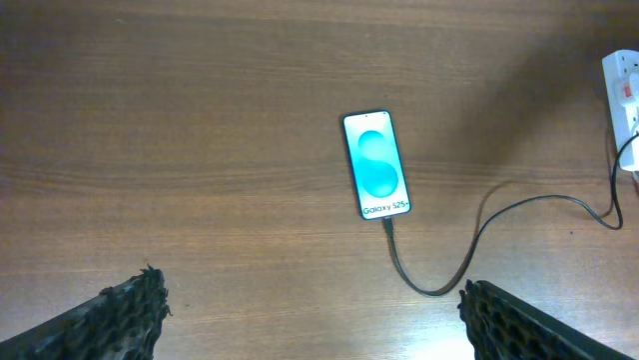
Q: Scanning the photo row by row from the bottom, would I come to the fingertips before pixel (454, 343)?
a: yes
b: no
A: b
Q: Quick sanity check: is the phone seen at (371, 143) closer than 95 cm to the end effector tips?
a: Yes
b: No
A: a
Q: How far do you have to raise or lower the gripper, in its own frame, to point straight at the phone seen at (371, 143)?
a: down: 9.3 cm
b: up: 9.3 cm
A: a
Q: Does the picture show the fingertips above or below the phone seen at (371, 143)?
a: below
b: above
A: a
